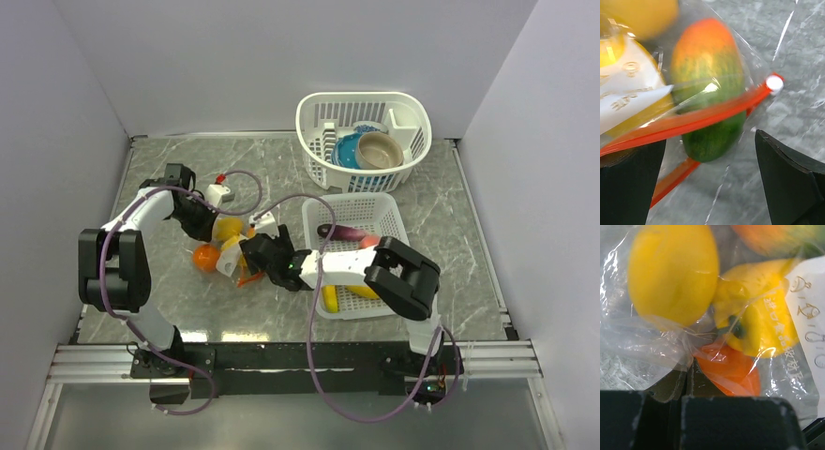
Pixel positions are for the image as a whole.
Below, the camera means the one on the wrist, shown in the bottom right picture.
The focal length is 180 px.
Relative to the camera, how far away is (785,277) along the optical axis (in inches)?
4.96

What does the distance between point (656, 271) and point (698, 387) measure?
3.88 inches

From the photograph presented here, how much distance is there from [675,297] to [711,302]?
31mm

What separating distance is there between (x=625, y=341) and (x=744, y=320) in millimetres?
122

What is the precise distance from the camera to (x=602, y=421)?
1.13 inches

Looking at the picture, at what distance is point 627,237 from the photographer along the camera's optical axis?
148mm

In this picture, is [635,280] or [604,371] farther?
[604,371]

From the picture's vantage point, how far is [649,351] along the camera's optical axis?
7.61 inches

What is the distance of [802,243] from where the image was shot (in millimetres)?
153

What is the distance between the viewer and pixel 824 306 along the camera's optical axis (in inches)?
4.85

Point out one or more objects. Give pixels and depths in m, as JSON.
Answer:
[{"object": "lemon", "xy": [672, 271], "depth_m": 0.138}]

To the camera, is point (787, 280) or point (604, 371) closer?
point (787, 280)

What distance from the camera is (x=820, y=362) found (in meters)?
0.139

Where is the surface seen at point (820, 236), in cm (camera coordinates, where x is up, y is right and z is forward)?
(8.1, 8.7, 15.4)

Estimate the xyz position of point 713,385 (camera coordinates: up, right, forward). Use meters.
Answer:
(-0.023, 0.000, 0.087)

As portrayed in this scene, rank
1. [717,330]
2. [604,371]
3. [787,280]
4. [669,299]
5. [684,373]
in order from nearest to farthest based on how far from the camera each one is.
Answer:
[684,373], [787,280], [669,299], [717,330], [604,371]

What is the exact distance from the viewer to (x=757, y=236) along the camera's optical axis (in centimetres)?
14.9

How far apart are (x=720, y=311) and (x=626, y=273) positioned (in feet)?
0.300
